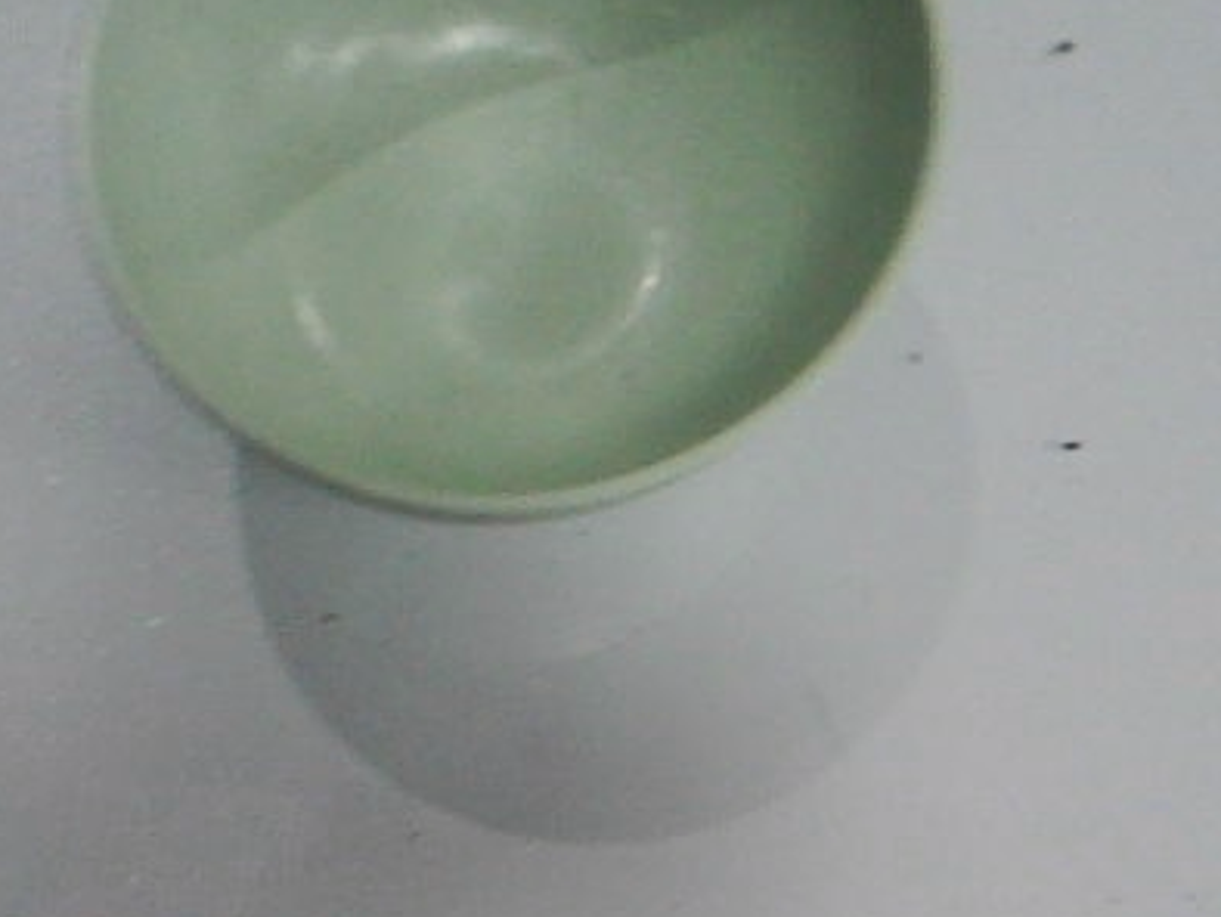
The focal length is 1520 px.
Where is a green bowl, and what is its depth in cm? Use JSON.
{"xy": [481, 240], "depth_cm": 29.6}
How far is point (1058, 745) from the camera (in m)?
0.274
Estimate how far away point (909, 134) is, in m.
0.245
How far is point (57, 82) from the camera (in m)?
0.306
